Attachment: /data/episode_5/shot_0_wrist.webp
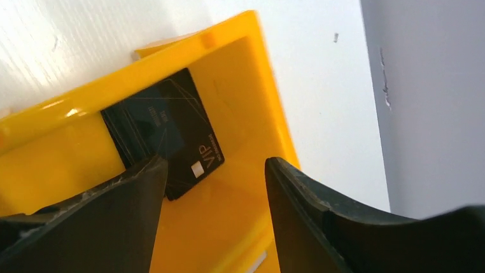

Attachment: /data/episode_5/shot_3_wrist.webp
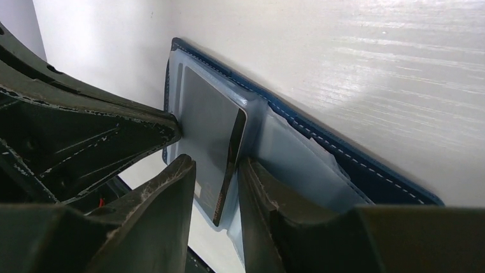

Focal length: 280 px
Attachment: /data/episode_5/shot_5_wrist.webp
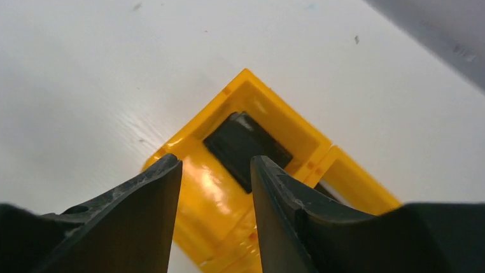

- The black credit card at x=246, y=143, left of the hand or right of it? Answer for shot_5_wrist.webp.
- Right
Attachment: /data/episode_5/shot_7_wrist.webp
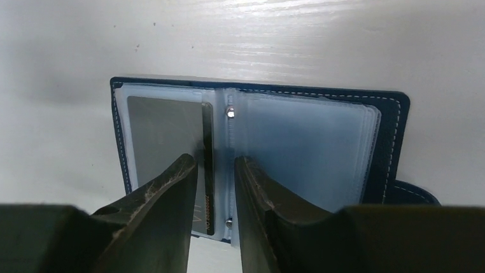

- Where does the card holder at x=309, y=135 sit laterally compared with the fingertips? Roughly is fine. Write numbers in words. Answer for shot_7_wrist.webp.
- Right: five centimetres
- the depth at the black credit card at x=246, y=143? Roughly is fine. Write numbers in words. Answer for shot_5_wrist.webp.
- Thirty-four centimetres
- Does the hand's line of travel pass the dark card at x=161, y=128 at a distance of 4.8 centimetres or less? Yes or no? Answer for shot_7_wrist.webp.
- Yes
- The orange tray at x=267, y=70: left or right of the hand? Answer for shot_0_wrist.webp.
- Right
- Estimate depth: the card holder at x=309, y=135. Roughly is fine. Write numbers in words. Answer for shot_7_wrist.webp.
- Thirteen centimetres
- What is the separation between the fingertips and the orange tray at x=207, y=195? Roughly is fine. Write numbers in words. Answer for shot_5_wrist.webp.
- Eighteen centimetres
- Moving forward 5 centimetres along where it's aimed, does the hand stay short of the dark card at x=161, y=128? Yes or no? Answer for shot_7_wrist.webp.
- No
